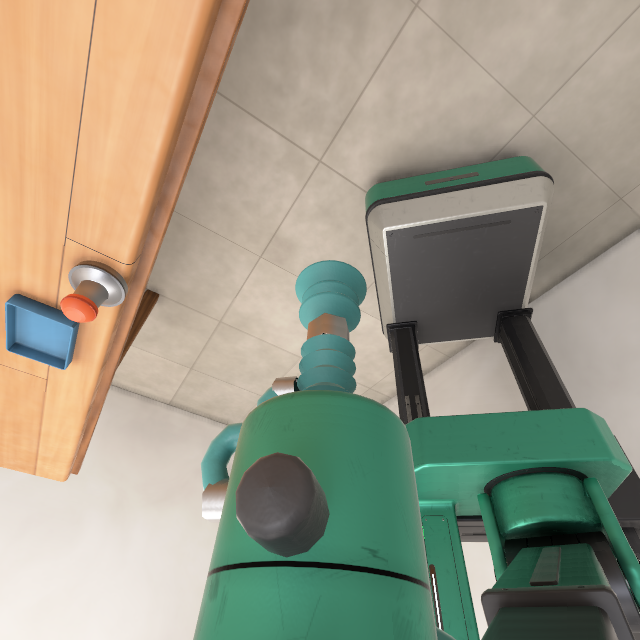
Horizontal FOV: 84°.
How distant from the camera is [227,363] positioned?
180.3 centimetres

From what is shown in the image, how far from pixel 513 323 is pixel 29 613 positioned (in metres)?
2.035

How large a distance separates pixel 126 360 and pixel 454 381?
63.70 inches

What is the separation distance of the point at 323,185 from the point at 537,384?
84.2cm

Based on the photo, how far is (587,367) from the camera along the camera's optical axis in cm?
111.0

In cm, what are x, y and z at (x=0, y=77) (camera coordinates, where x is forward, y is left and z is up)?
(32.6, 29.3, 22.2)

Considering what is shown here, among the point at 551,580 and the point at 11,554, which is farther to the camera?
the point at 11,554

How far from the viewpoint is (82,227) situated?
0.432 meters

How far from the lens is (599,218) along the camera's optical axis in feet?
3.772

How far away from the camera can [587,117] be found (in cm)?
95.6

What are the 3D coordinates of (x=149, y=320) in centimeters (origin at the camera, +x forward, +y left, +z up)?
(161.8, 77.6, -0.2)

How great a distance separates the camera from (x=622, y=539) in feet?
1.581

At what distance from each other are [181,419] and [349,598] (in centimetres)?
227.1

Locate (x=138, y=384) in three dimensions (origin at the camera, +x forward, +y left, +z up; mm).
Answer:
(1986, 1014, -360)

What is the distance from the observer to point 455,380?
5.138ft

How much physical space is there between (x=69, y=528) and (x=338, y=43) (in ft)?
6.783

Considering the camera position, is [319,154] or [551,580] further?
[319,154]

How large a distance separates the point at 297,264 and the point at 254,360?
0.637 m

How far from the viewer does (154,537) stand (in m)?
1.691

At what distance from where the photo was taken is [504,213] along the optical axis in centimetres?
89.6

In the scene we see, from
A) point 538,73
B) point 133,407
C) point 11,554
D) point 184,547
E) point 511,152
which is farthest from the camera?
point 133,407

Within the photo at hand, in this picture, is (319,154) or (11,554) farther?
(11,554)

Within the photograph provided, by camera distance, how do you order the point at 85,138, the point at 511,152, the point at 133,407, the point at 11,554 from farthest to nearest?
the point at 133,407, the point at 11,554, the point at 511,152, the point at 85,138
